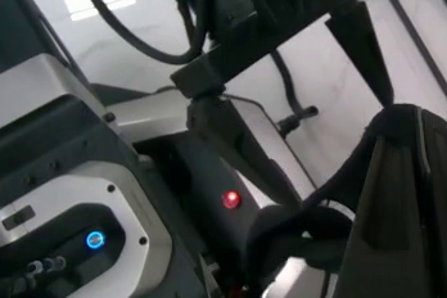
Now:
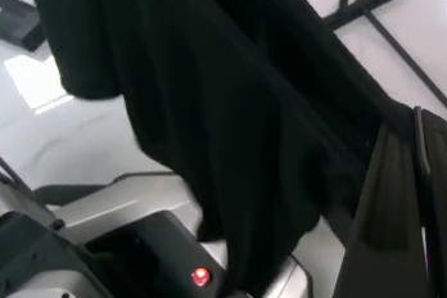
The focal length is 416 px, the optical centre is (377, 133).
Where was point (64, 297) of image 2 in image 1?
[110, 189]
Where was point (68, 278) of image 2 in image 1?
[115, 171]
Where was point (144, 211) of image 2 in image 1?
[184, 125]
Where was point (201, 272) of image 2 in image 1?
[232, 196]
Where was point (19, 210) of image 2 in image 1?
[76, 94]
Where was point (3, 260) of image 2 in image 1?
[55, 141]
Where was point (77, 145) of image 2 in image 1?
[122, 52]
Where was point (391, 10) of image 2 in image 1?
out of view
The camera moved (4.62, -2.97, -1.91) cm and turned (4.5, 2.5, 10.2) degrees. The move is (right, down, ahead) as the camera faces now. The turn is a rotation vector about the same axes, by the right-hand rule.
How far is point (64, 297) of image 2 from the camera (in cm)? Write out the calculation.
Same point in image 1: (110, 189)
Lens distortion: too large to triangulate
Depth: about 39.4 cm
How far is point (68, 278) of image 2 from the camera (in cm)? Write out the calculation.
Same point in image 1: (115, 171)
Lens distortion: too large to triangulate
Depth: about 40.7 cm
